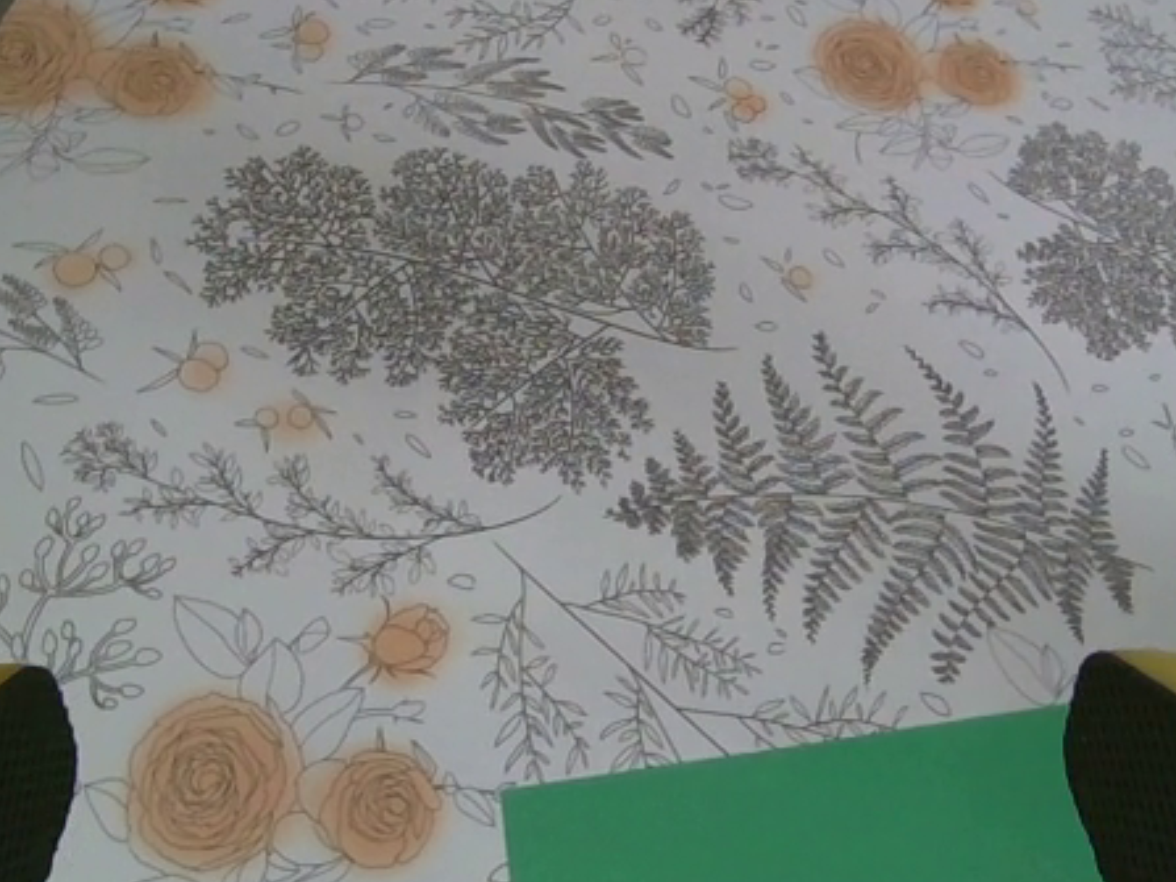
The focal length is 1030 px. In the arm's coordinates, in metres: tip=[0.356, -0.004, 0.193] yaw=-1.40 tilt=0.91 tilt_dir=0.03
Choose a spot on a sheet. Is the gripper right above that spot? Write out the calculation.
Sheet: at (827, 854)
Going straight down, the gripper lands at: (437, 773)
Gap right in the picture ≈ 0.099 m
Gap up in the picture ≈ -0.019 m
Picture right, in the arm's axes = (cos(yaw), sin(yaw)) = (cos(-1.40), sin(-1.40)) = (0.170, -0.985)
Picture up, in the arm's axes = (-sin(yaw), cos(yaw)) = (0.985, 0.170)
Move = gap right × picture right + gap up × picture up = 0.099 × (0.170, -0.985) + (-0.019) × (0.985, 0.170) = (-0.002, -0.101) m
Goal = tip + move = (0.356, -0.004) + (-0.002, -0.101) = (0.354, -0.105) m
Length of the move = √((-0.002)² + (-0.101)²) = 0.101 m
Lined up (within 0.02 m)? 0.101 ≥ 0.02, so no
